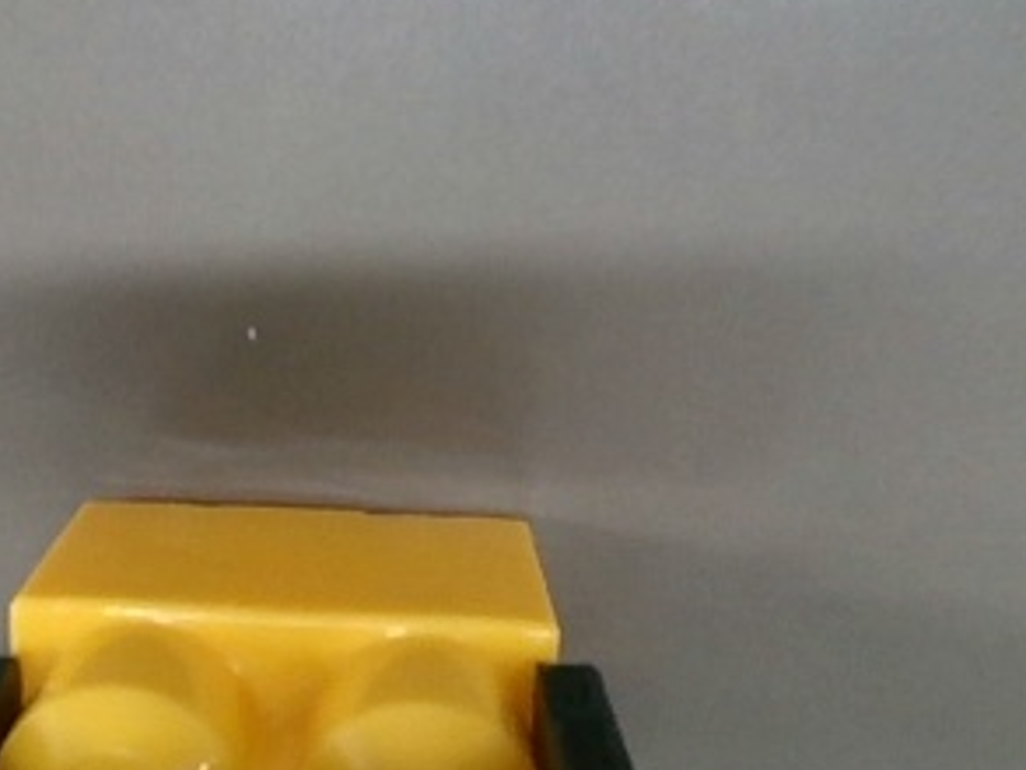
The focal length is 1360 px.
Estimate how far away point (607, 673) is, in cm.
18.7
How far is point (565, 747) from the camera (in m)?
0.135
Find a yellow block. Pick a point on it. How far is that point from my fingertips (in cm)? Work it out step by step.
Where the fingertips would meet: at (275, 727), depth ≈ 16.4 cm
Yellow block: at (253, 680), depth ≈ 15.2 cm
Ahead = object depth - fingertip depth = 15.2 - 16.4 = -1.2 cm
Right of the fingertips ≈ -0.2 cm
Down from the fingertips ≈ -1.0 cm
Distance = sqrt(ahead^2 + right^2 + down^2) = sqrt((-1.2)^2 + (-0.2)^2 + (-1.0)^2) = 1.6 cm
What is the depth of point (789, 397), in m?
0.181
